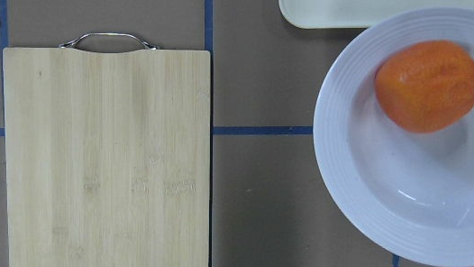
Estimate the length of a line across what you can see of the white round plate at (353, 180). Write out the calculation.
True span: about 25.0 cm
Edge pixels: (404, 13), (404, 257)
Span in pixels = 257 - 13 = 244 px
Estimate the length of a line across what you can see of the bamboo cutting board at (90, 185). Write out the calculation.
True span: about 24.7 cm
Edge pixels: (7, 185), (209, 185)
Span in pixels = 209 - 7 = 202 px
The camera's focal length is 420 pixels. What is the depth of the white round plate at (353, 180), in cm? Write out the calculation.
Distance from the camera = focal length * true span / span in pixels = 420 * 25.0 / 244 = 43.0 cm
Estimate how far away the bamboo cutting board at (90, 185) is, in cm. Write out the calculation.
Distance from the camera = focal length * true span / span in pixels = 420 * 24.7 / 202 = 51.4 cm
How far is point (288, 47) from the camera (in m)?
0.51
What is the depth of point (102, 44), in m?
0.50
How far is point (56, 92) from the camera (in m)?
0.50
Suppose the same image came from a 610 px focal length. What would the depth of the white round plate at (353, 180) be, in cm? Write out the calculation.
Distance from the camera = focal length * true span / span in pixels = 610 * 25.0 / 244 = 62.5 cm
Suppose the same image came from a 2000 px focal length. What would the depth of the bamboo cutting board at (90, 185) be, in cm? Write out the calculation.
Distance from the camera = focal length * true span / span in pixels = 2000 * 24.7 / 202 = 244.6 cm
